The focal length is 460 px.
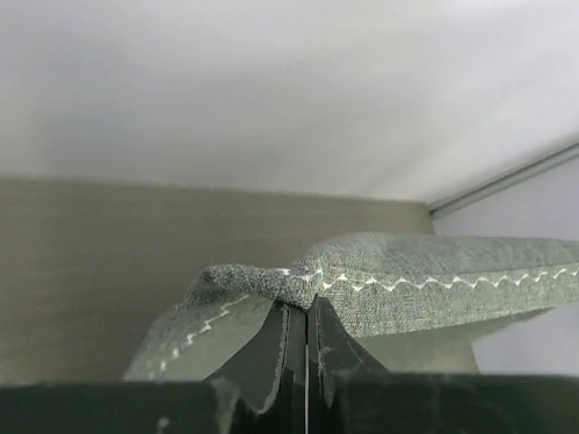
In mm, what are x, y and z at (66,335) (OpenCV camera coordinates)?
(-229, 123, 472)

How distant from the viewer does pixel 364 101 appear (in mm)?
536

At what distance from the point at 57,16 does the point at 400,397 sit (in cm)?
37.8

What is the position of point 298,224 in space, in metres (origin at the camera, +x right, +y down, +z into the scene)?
(0.016, 0.013, 0.736)

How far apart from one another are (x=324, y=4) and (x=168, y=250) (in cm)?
34.5

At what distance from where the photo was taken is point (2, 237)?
472 millimetres

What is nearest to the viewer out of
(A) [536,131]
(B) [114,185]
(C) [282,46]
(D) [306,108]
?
(C) [282,46]

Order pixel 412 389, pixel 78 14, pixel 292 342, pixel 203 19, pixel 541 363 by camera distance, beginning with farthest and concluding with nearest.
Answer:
pixel 541 363 → pixel 203 19 → pixel 78 14 → pixel 292 342 → pixel 412 389

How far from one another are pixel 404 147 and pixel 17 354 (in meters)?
0.556

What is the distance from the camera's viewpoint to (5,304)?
1.477 ft

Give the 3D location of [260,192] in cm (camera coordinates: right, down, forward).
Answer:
(-4.4, -3.8, 71.0)

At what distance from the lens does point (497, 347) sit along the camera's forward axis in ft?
3.025

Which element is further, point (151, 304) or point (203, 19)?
point (151, 304)

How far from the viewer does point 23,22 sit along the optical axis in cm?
33.3

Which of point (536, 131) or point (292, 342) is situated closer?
point (292, 342)

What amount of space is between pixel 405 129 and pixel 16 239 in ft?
1.602

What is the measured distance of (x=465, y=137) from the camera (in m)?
0.707

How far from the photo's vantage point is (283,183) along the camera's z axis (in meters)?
0.718

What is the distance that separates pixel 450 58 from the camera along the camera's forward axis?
0.491 m

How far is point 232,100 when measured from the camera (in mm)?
476

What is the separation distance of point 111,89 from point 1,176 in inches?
6.96

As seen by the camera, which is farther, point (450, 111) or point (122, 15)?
point (450, 111)

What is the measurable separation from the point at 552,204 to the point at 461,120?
36.5cm
